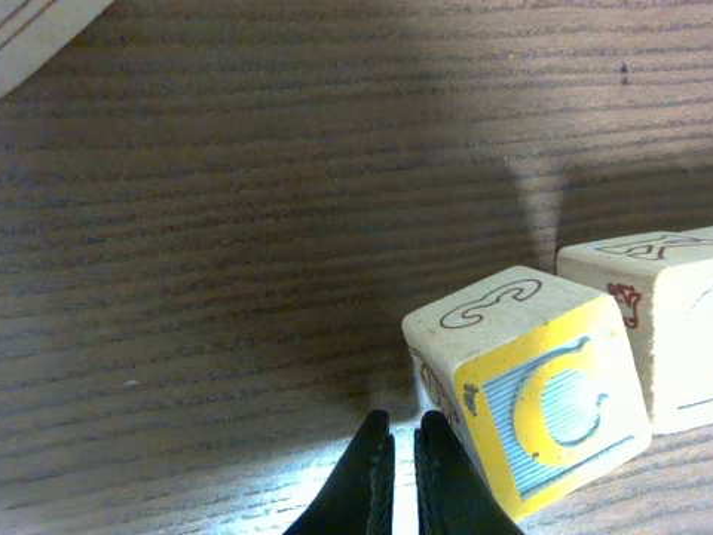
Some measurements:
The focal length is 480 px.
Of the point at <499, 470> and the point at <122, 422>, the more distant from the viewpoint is the point at <122, 422>.
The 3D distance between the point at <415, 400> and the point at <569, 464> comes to 0.035 metres.
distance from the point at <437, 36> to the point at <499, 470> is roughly 0.078 metres
